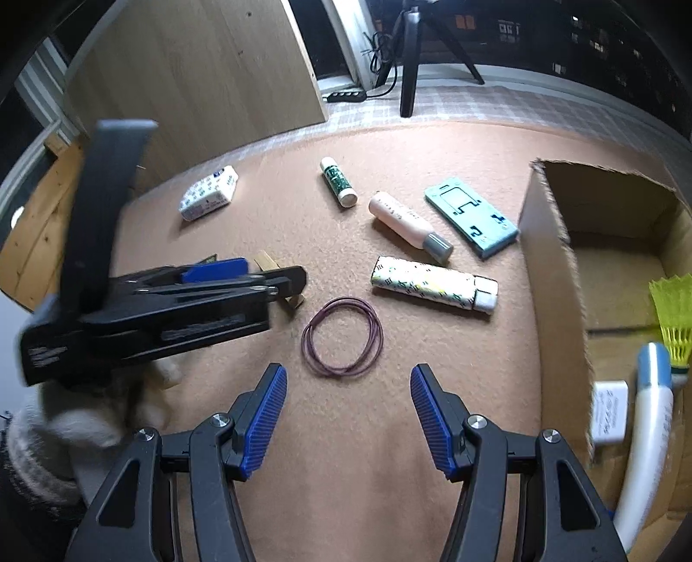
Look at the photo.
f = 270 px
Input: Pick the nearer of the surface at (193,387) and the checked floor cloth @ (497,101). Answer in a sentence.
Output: Between the surface at (193,387) and the checked floor cloth @ (497,101), the lens is nearest to the surface at (193,387).
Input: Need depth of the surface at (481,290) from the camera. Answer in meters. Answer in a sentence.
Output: Seen from the camera, the surface at (481,290) lies at a depth of 0.146 m.
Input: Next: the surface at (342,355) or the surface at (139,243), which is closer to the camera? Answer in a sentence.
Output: Of the surface at (342,355) and the surface at (139,243), the one in front from the camera's view is the surface at (342,355).
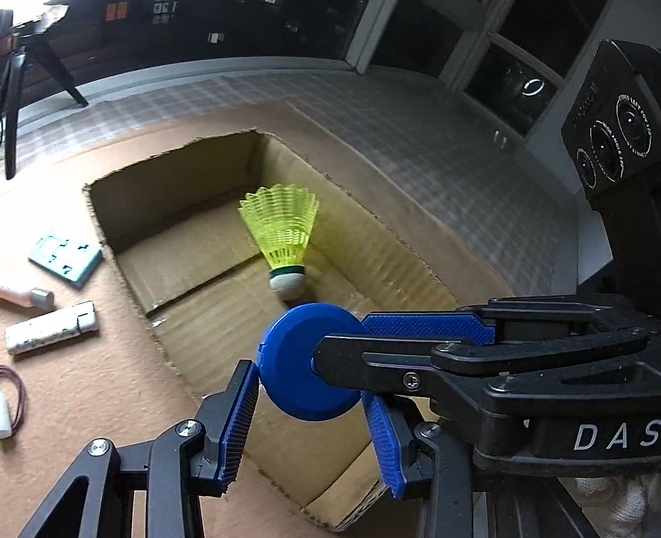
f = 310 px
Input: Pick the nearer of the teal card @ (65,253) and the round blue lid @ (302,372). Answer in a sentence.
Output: Between the teal card @ (65,253) and the round blue lid @ (302,372), the lens is nearest to the round blue lid.
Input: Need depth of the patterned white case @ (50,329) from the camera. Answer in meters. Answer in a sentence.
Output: Seen from the camera, the patterned white case @ (50,329) lies at a depth of 0.143 m.
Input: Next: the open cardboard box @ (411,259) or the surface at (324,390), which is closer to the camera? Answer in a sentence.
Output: Of the open cardboard box @ (411,259) and the surface at (324,390), the one in front from the camera's view is the surface at (324,390).
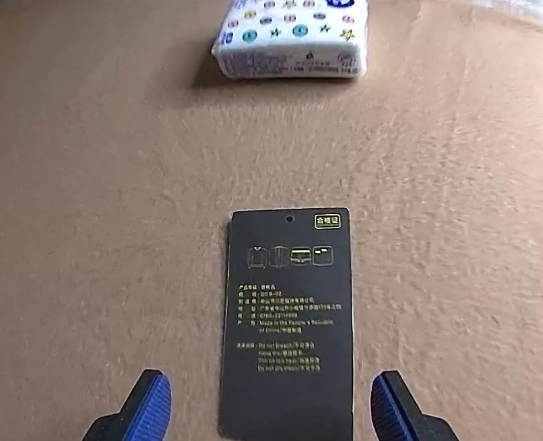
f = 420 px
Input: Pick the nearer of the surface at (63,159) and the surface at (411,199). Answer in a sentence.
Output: Between the surface at (63,159) and the surface at (411,199), the lens is nearest to the surface at (411,199).
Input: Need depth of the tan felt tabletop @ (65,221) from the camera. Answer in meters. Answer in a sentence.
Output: Seen from the camera, the tan felt tabletop @ (65,221) lies at a depth of 0.201 m.
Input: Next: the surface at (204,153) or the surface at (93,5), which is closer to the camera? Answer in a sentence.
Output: Of the surface at (204,153) and the surface at (93,5), the one in front from the camera's view is the surface at (204,153).
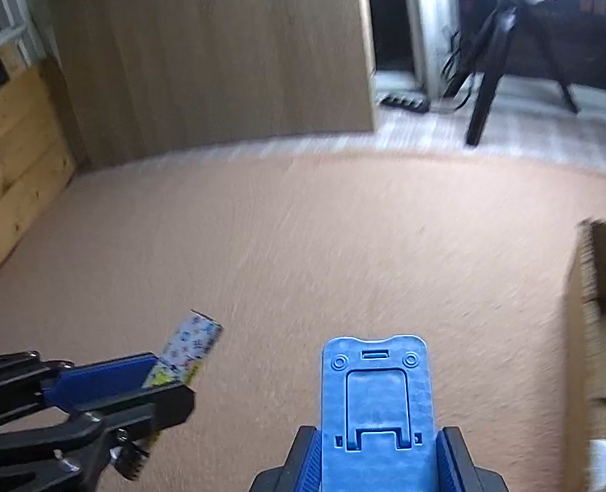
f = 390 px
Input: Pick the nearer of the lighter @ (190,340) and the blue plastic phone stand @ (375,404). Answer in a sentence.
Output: Between the lighter @ (190,340) and the blue plastic phone stand @ (375,404), the lens is nearest to the blue plastic phone stand.
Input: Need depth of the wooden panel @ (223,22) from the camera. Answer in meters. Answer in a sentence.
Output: Seen from the camera, the wooden panel @ (223,22) lies at a depth of 0.441 m.
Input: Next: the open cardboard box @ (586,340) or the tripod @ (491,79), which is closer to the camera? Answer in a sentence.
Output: Of the open cardboard box @ (586,340) and the tripod @ (491,79), the one in front from the camera's view is the open cardboard box.
